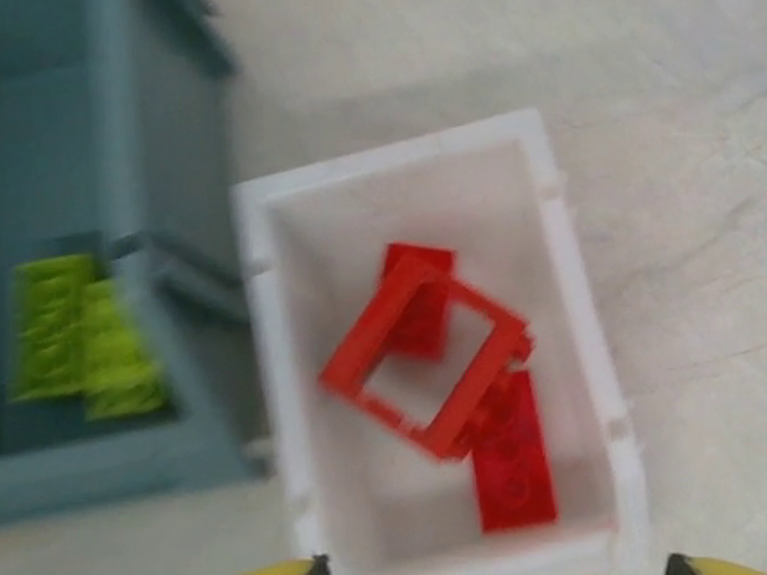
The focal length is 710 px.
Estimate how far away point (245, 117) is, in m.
0.360
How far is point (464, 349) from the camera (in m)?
0.327
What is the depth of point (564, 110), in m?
0.349
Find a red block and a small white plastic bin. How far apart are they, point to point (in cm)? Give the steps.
Red block: at (512, 466), depth: about 29.1 cm
Small white plastic bin: at (471, 191), depth: about 29.1 cm
Difference across the image: about 11.4 cm
Depth difference = 29.1 - 29.1 = 0.0 cm
Distance = sqrt(difference across the image^2 + depth difference^2) = sqrt(11.4^2 + 0.0^2) = 11.4 cm
